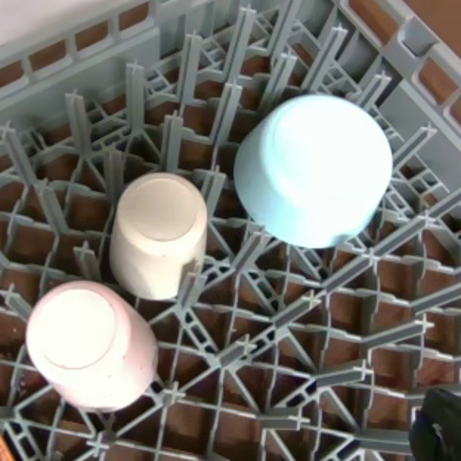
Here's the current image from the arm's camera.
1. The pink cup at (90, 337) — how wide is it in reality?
2.3 in.
